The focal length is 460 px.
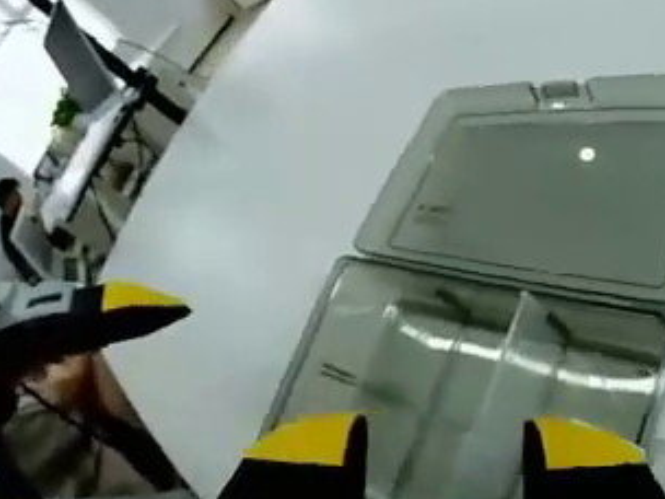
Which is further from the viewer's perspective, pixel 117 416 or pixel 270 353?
pixel 117 416

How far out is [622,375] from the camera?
0.155 m

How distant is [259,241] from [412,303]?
18.7 centimetres

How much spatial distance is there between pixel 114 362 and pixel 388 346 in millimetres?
423

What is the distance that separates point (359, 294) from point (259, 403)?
124 mm

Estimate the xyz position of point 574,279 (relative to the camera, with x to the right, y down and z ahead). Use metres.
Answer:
(0.092, 0.013, 0.160)

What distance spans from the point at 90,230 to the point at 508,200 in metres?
3.155

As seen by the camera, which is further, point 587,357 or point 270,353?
point 270,353

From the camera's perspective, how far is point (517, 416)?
6.46 inches

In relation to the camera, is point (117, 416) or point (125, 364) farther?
point (117, 416)

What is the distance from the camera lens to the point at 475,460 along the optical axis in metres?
0.148

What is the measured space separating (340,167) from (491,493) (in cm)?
26.7

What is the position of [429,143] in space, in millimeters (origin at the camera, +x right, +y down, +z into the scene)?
(56, -62, 261)

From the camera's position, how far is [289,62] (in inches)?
22.44

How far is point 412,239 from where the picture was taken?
0.765 ft

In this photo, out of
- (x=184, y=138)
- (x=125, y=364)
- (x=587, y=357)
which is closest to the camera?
(x=587, y=357)

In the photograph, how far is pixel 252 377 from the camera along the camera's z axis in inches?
12.64

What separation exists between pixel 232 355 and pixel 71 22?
72.5 centimetres

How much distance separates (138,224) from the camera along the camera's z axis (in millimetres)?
688

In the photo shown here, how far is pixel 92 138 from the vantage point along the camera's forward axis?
854 mm

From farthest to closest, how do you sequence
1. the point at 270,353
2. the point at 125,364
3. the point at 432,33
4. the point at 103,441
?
the point at 103,441 → the point at 125,364 → the point at 432,33 → the point at 270,353

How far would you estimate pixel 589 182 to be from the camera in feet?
0.598

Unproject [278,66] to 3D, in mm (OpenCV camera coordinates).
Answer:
(-81, -243, 592)
